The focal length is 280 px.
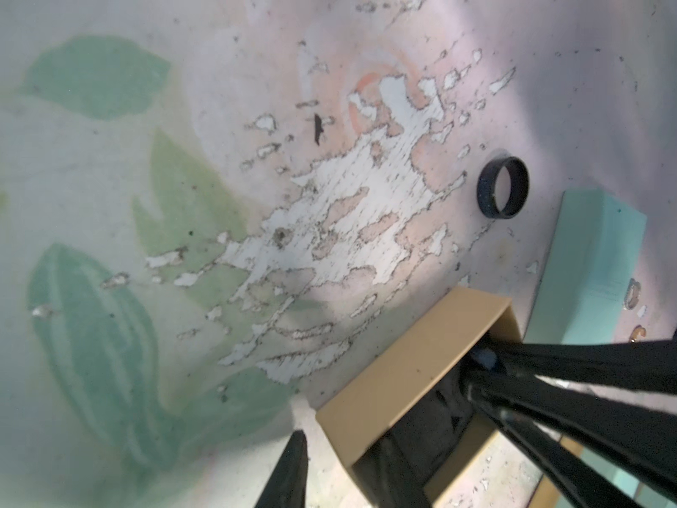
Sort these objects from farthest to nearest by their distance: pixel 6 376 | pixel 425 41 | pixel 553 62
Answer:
pixel 553 62 > pixel 425 41 > pixel 6 376

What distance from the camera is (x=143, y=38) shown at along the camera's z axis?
0.219ft

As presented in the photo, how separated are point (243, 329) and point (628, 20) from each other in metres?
0.217

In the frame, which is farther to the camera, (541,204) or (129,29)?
(541,204)

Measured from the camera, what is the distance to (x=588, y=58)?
13.4 cm

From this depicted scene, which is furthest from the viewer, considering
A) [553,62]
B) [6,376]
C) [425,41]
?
[553,62]

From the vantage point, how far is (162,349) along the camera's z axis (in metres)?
0.076

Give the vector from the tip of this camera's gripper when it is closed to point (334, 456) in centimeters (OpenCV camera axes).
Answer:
(-0.3, 1.7, 1.3)

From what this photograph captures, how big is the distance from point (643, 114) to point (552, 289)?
0.365 ft

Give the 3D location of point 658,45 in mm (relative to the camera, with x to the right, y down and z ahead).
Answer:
(170, -103, 157)

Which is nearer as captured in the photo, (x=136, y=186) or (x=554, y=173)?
(x=136, y=186)

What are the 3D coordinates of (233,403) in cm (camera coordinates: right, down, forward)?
(-3.2, 4.4, 8.6)

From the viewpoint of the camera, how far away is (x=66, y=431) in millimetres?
69

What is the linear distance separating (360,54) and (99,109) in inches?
2.70

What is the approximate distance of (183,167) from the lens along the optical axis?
0.073m

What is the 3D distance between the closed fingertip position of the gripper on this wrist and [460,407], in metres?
0.049

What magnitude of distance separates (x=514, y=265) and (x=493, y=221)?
27mm

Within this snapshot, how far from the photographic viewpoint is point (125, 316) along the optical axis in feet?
0.235

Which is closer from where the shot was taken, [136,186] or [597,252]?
[136,186]

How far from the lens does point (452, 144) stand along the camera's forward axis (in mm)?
108

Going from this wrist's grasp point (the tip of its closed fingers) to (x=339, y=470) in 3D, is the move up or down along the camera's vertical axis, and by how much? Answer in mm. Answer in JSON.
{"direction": "down", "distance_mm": 24}

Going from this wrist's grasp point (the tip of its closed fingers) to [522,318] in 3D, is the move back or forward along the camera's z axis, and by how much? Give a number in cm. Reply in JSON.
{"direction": "forward", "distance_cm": 5.2}

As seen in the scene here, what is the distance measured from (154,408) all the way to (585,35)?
0.214m

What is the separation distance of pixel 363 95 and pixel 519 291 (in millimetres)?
115

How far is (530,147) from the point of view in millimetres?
127

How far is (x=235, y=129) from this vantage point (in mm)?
77

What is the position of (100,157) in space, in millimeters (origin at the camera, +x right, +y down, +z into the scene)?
(-54, -20, 66)
